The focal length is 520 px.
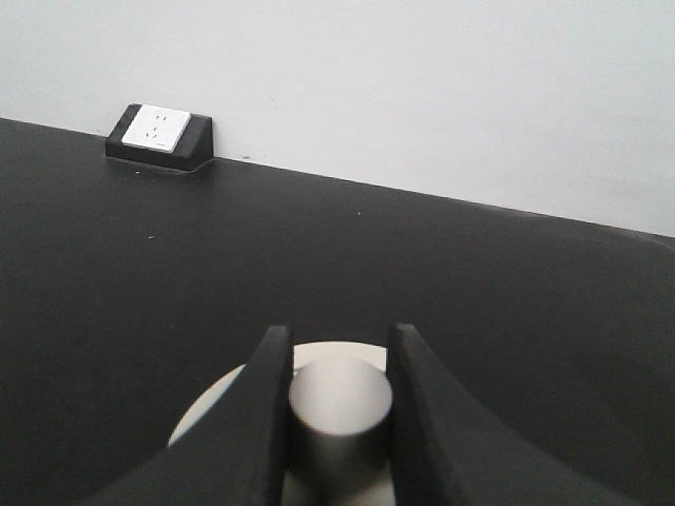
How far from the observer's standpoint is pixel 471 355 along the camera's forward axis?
1.581 ft

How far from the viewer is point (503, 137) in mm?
775

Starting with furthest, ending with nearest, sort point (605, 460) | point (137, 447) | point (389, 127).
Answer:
point (389, 127) > point (605, 460) > point (137, 447)

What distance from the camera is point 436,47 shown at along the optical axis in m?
0.740

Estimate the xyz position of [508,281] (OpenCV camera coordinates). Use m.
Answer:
(0.204, 0.055, 0.613)

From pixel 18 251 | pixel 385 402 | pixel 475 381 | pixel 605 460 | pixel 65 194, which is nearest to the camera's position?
pixel 385 402

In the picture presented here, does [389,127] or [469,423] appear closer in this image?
[469,423]

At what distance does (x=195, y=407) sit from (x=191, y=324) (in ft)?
0.571

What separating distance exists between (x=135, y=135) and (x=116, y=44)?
0.512 feet

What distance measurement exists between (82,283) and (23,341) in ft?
0.310

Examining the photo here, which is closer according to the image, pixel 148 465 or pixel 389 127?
pixel 148 465

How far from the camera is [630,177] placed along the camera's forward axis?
763 mm

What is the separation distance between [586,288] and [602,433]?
0.798 ft

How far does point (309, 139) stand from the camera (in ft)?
2.774

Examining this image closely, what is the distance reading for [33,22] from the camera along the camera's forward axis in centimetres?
86.5

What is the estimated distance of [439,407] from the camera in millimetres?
84

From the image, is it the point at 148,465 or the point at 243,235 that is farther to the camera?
the point at 243,235

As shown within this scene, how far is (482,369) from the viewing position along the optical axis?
18.38 inches

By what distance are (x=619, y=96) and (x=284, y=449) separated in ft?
2.511

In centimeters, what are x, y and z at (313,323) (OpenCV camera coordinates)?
(-2.0, 8.5, 50.2)

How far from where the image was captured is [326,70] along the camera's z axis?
790mm

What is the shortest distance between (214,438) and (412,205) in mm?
734

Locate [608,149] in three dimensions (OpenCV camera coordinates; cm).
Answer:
(39.0, -12.3, 75.1)
